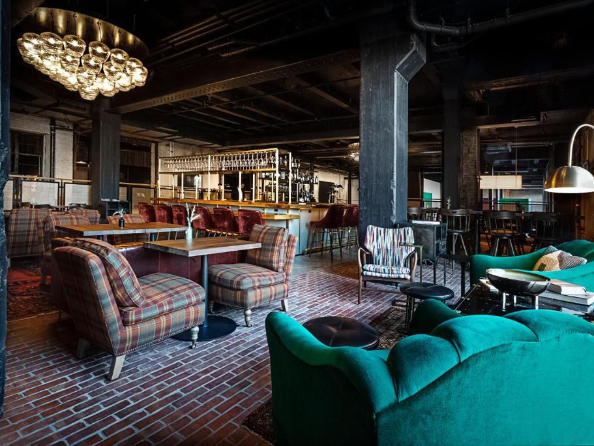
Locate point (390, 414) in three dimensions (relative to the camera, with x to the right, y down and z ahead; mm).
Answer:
(243, 497, 856)

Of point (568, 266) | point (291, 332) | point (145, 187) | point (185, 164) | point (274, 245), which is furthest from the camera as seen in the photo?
point (145, 187)

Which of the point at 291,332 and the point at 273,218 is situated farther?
the point at 273,218

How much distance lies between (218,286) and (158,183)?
12426 mm

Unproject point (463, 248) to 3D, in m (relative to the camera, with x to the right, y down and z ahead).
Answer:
(3.80, 0.58, 7.46)

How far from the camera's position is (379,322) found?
3684mm

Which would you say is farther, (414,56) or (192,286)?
(414,56)

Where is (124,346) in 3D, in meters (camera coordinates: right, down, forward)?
(-1.26, 0.90, 2.45)

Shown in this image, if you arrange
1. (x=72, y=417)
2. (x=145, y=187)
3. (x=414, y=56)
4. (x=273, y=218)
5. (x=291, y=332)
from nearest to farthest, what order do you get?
(x=291, y=332) < (x=72, y=417) < (x=414, y=56) < (x=273, y=218) < (x=145, y=187)

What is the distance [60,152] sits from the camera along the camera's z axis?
39.5ft

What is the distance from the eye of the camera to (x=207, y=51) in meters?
6.68

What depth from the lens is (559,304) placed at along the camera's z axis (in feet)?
6.69

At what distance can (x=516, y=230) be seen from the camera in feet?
25.3

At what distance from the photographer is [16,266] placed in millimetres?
6035

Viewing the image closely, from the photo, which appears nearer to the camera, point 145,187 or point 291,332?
point 291,332

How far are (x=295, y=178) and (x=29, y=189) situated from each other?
8564 mm

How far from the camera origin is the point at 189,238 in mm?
3697

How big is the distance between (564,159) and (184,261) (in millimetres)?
14284

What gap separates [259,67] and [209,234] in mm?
4113

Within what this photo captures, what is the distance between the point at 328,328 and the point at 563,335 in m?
1.38

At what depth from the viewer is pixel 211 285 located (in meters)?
3.74

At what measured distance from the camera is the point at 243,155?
974 centimetres

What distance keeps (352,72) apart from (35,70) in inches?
281
